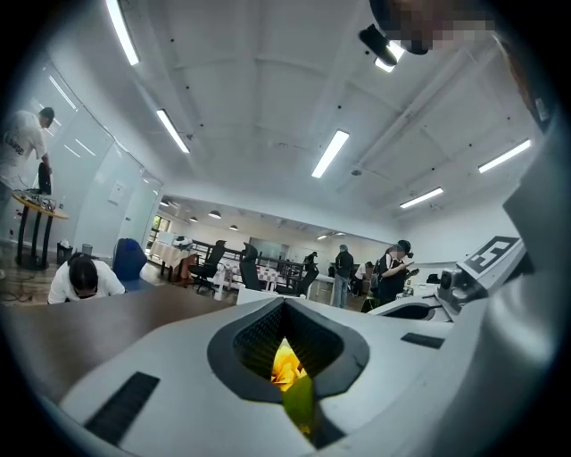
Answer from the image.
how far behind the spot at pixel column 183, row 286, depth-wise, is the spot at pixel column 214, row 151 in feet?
4.0
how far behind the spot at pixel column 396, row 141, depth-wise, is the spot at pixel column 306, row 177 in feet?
6.2
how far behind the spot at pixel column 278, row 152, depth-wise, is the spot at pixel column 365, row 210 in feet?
3.0
